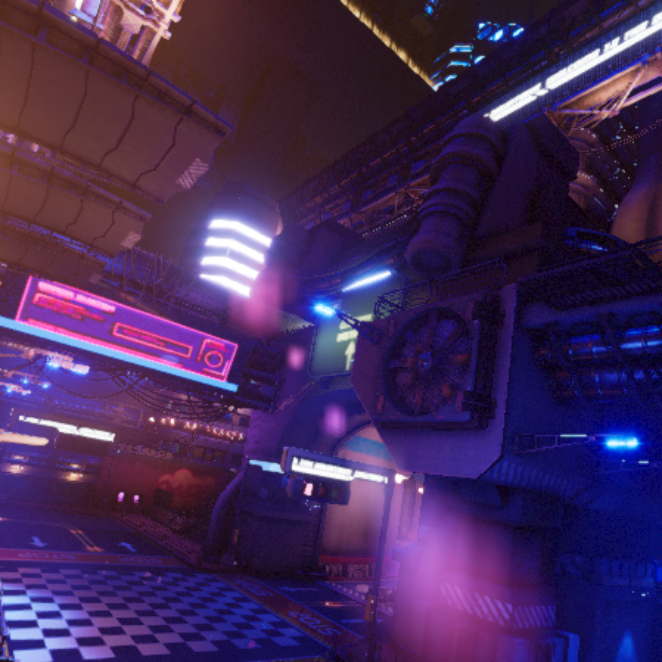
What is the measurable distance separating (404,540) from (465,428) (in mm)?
63867

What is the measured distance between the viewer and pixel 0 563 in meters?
21.0

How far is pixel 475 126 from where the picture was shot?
25.2m

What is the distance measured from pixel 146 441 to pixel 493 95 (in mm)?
50791

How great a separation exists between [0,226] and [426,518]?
786 inches

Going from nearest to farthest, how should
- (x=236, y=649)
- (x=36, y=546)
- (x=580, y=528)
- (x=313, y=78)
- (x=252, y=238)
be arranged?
(x=236, y=649) < (x=580, y=528) < (x=36, y=546) < (x=252, y=238) < (x=313, y=78)

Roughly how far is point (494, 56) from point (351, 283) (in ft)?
104

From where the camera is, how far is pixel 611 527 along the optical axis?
61.2 ft

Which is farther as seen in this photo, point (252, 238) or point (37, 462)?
point (252, 238)

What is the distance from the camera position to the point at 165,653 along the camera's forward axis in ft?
47.5

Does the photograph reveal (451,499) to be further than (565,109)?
No

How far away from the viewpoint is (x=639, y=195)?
4320 centimetres

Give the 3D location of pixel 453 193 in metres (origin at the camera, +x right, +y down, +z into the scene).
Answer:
(5.66, -6.22, 23.16)

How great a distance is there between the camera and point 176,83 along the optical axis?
271ft

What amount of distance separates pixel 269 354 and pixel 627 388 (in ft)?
75.9

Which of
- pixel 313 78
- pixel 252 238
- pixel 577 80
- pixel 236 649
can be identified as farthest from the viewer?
pixel 313 78

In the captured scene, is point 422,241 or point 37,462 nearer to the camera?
point 422,241

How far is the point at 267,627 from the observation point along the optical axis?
62.3 feet

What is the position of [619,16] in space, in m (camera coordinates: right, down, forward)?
(22.21, -23.85, 40.51)

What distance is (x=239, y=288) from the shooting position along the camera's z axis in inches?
2369

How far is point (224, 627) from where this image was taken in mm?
18011

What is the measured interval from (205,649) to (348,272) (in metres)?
23.6

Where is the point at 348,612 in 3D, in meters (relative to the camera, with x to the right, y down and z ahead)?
(0.95, 15.14, 23.73)
